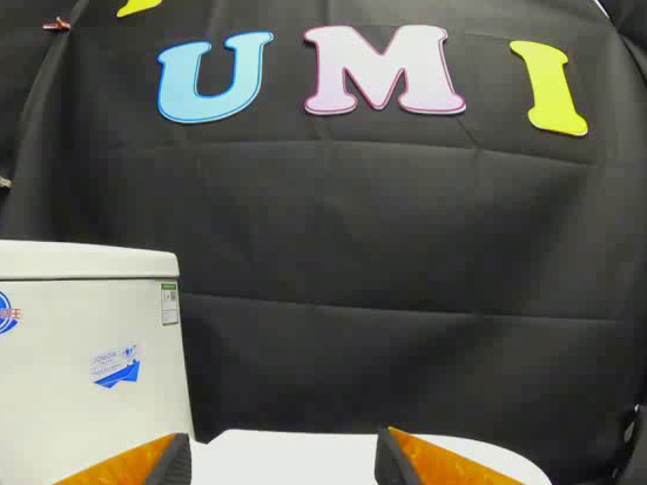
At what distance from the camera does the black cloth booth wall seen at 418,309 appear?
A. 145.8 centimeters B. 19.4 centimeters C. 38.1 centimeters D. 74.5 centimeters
D
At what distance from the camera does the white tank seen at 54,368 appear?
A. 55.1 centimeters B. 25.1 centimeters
B
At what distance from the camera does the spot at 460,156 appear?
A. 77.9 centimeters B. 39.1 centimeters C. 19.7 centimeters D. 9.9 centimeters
A
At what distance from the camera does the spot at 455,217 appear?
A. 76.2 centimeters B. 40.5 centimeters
A
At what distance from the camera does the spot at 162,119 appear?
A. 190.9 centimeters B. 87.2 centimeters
B
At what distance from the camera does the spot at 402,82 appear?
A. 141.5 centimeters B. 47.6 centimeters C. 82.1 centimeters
C
